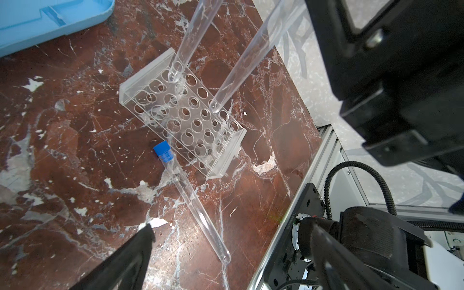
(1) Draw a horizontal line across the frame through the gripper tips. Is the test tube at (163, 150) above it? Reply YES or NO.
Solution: YES
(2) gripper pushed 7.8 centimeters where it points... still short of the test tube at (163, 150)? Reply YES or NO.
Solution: YES
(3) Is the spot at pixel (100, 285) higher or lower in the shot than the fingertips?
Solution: lower
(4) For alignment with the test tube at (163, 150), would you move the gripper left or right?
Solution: left
